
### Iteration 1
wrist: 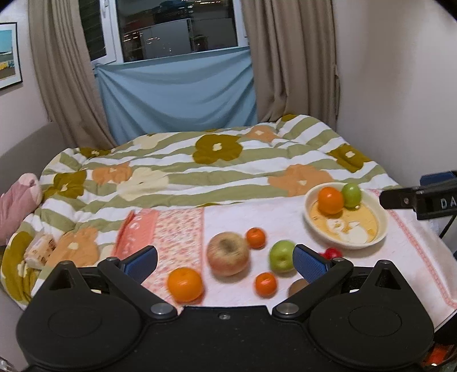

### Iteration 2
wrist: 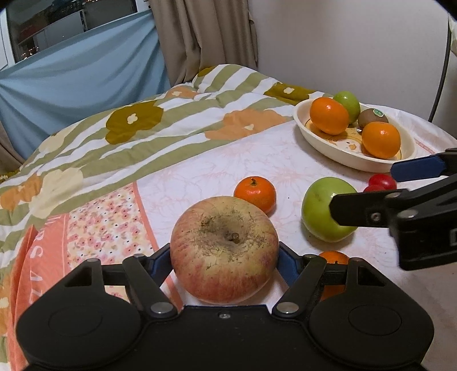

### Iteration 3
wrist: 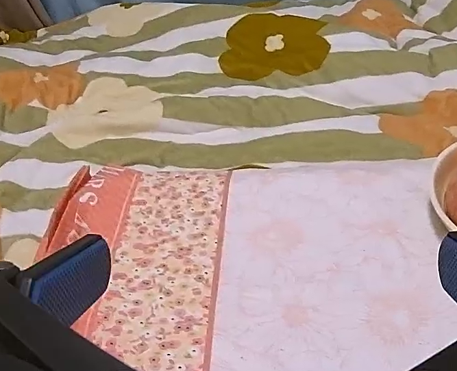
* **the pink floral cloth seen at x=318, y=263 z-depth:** 47cm
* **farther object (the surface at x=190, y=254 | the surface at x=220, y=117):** the surface at x=220, y=117
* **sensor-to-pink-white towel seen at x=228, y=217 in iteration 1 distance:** 46cm
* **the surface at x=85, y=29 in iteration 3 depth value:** 143cm
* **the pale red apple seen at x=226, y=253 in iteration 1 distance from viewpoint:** 32cm
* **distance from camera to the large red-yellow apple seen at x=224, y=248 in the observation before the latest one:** 11cm
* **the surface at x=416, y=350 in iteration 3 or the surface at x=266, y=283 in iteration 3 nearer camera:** the surface at x=416, y=350 in iteration 3
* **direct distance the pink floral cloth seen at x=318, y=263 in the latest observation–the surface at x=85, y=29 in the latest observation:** 121cm
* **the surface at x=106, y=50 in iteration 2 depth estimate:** 91cm
